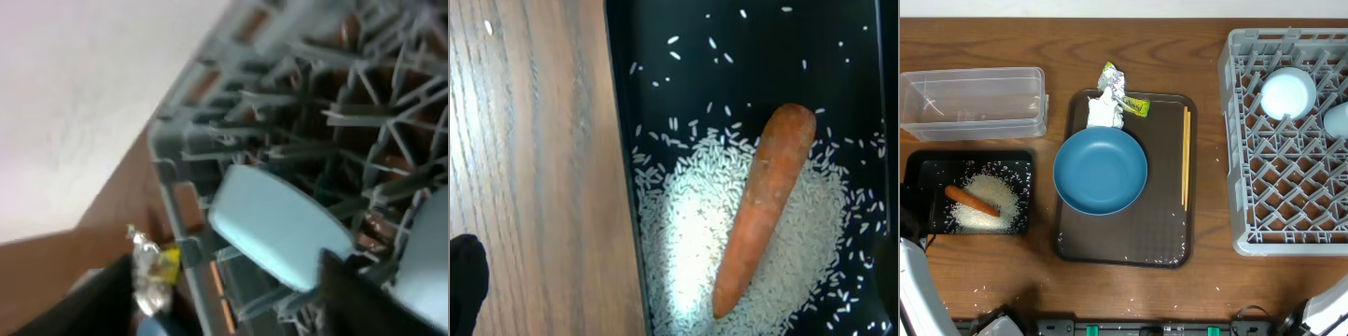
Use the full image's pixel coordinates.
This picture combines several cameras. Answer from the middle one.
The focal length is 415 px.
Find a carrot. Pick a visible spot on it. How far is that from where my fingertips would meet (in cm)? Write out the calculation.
Where the fingertips would meet: at (672, 255), depth ≈ 9.5 cm
Carrot: at (762, 206), depth ≈ 22.7 cm
Ahead = object depth - fingertip depth = 22.7 - 9.5 = 13.2 cm
Right of the fingertips ≈ 4.8 cm
Down from the fingertips ≈ 2.0 cm
Straight-line distance = sqrt(ahead^2 + right^2 + down^2) = sqrt(13.2^2 + 4.8^2 + 2.0^2) = 14.2 cm
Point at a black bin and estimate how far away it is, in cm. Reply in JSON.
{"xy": [648, 31], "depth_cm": 22.5}
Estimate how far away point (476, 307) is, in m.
0.096
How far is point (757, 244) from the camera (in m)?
0.231
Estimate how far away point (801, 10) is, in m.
0.247
